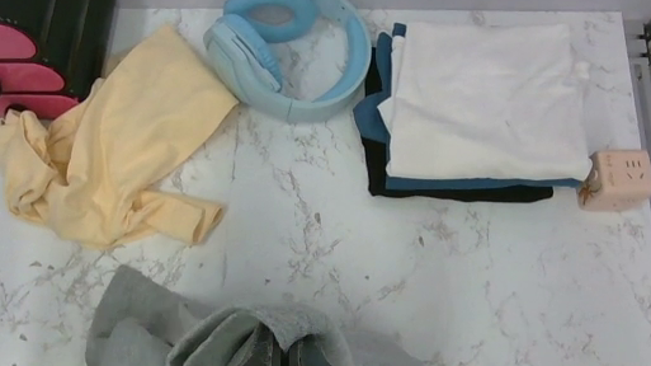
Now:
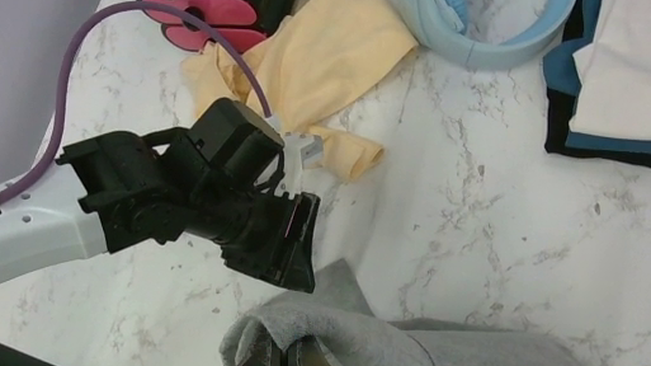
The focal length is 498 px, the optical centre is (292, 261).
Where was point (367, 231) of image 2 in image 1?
[220, 293]
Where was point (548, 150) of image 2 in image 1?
[372, 193]
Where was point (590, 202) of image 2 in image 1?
[414, 236]
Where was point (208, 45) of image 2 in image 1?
[11, 113]
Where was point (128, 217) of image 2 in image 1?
moved
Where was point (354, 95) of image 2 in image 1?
[183, 156]
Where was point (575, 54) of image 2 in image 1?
[379, 106]
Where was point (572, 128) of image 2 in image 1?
[389, 173]
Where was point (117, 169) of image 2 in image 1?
moved
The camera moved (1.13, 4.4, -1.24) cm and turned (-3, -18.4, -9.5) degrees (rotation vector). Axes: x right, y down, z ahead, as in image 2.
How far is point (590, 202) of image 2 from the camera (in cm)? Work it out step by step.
In image 1: (414, 236)
Lens distortion: small
Corrected for the turn = (414, 236) rotated by (3, 18.4, 9.5) degrees = (611, 242)
Shift in y = 242 - 202 = 40 px
Pixels from centre = 242 - 261 = -19 px
Depth = (focal length × move down - pixels from centre × move ahead) / shift = (498 × 4.4 - (-19) × (-1.24)) / 40 = (2191.2 - 23.56) / 40 = 2167.64 / 40 = 54.2 cm
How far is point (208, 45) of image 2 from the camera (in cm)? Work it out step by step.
In image 1: (11, 113)
Lens distortion: small
Corrected for the turn = (11, 113) rotated by (3, 18.4, 9.5) degrees = (218, 74)
Shift in y = 74 - 45 = 29 px
Pixels from centre = 74 - 261 = -187 px
Depth = (focal length × move down - pixels from centre × move ahead) / shift = (498 × 4.4 - (-187) × (-1.24)) / 29 = (2191.2 - 231.88) / 29 = 1959.32 / 29 = 67.6 cm
